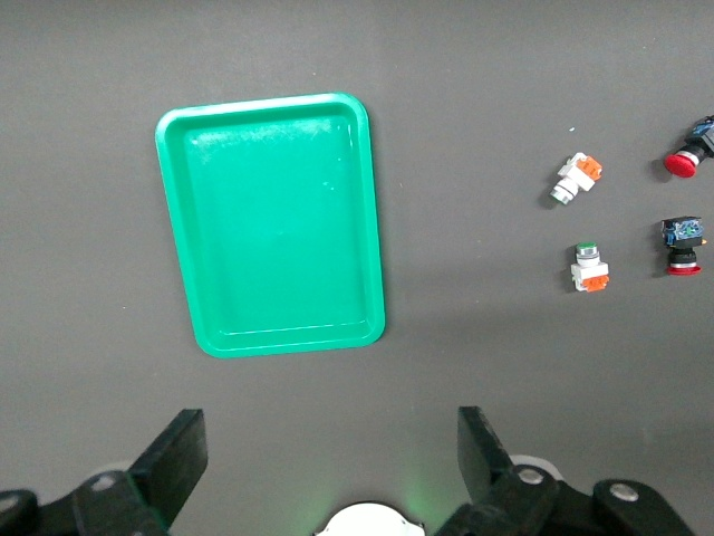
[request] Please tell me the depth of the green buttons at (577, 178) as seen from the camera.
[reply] 54 cm
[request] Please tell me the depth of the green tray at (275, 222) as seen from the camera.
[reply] 58 cm
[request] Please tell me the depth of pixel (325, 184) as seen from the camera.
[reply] 57 cm
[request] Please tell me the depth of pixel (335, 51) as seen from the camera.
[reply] 53 cm
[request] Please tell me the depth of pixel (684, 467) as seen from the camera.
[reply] 69 cm
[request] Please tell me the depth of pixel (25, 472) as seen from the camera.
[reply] 69 cm
